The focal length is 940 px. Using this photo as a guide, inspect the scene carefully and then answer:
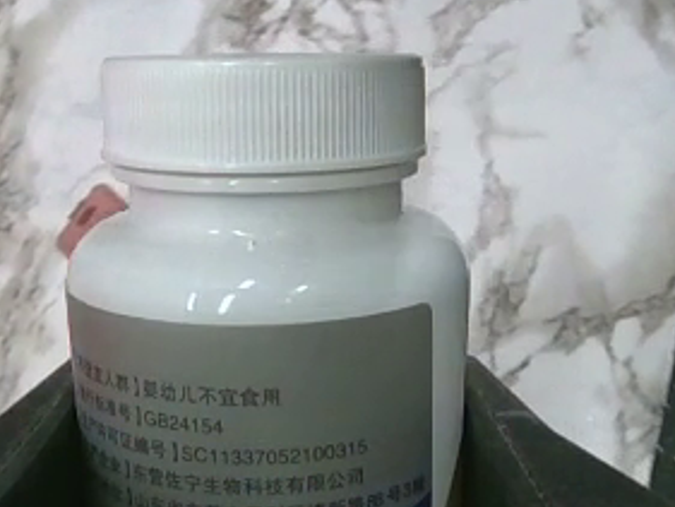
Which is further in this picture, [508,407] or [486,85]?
[486,85]

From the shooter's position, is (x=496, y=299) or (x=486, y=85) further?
(x=486, y=85)

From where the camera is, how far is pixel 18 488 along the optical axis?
96 mm

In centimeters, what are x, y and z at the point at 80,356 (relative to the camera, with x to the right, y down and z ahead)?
(-3.0, 1.2, 10.8)

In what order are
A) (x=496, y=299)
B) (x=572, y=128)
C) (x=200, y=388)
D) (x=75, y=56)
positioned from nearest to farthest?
(x=200, y=388) → (x=496, y=299) → (x=572, y=128) → (x=75, y=56)

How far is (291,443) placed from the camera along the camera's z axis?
0.099 meters

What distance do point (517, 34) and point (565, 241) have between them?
0.099 meters

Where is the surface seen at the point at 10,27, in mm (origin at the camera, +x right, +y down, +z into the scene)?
(-146, -101, 418)

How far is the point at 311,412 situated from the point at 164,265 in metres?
0.022

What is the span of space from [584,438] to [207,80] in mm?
254

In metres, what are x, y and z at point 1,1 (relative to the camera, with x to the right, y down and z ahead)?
(-0.154, -0.115, 0.426)

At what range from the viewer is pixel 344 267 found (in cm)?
9.9

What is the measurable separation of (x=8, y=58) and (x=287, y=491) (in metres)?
0.358

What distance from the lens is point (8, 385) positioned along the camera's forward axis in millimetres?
339

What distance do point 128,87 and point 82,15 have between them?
0.341 m

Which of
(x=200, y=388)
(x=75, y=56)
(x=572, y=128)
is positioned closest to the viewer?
(x=200, y=388)

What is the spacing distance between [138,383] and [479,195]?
0.276 metres

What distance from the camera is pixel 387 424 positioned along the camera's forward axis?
10.2 centimetres

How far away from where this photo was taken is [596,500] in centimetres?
8.8

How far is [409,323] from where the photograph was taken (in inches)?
3.99

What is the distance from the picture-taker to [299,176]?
0.099 meters

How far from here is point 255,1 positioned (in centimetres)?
41.6

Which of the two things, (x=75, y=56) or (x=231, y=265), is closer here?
(x=231, y=265)
